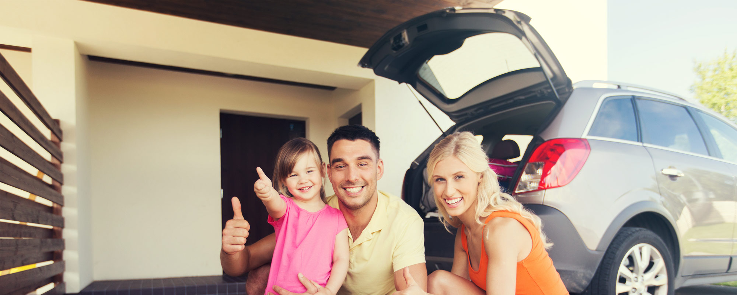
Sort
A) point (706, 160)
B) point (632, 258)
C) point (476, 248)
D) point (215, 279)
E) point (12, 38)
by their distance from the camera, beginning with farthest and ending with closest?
1. point (215, 279)
2. point (12, 38)
3. point (706, 160)
4. point (632, 258)
5. point (476, 248)

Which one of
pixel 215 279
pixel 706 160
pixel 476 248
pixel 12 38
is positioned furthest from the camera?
pixel 215 279

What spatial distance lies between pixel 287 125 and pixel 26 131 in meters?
3.62

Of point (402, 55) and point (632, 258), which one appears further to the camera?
point (402, 55)

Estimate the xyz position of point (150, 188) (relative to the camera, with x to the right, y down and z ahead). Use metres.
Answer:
(-2.67, 0.51, 5.02)

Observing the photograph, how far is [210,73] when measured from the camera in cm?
543

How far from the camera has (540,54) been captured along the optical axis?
2031 mm

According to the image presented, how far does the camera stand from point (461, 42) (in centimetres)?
246

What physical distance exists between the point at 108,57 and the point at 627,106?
485 cm

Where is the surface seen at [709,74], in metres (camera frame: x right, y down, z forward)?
(5.84, -1.25, 7.02)

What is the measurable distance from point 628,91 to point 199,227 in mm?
4799

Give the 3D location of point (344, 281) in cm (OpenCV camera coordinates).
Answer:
(-12, 64, 197)

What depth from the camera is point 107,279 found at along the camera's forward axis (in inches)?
184

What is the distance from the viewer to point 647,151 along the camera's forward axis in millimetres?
2330

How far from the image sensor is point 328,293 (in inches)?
65.8

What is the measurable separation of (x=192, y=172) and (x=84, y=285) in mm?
1772

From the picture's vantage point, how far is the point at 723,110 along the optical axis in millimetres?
6043

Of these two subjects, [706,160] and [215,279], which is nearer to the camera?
[706,160]

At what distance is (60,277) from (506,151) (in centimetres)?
374

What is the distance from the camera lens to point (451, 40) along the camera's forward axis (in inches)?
96.8

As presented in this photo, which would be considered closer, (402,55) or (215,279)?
(402,55)

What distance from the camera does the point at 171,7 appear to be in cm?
405

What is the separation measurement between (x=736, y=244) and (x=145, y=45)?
195 inches
